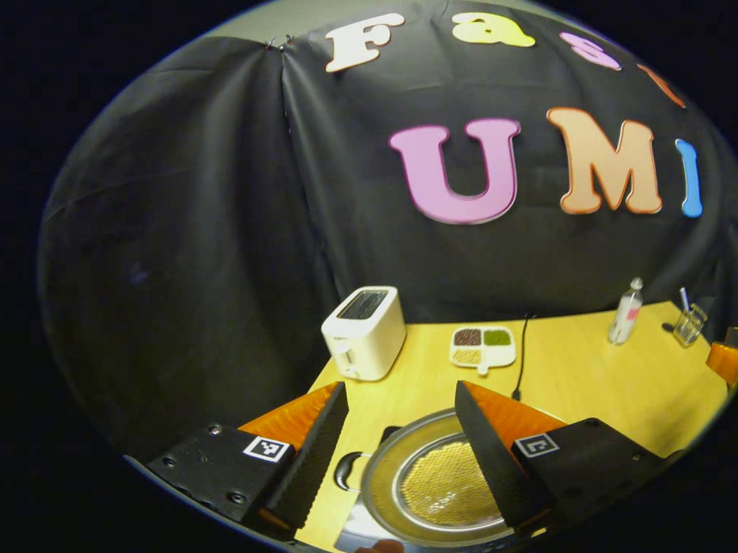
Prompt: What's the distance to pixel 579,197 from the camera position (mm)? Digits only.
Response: 363

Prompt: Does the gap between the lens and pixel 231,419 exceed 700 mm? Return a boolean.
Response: false

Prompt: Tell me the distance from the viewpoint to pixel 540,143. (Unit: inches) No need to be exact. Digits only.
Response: 14

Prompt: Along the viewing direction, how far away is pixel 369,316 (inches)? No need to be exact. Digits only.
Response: 20

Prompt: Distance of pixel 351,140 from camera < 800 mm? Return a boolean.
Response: true

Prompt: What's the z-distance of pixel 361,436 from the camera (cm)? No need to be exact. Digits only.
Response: 36

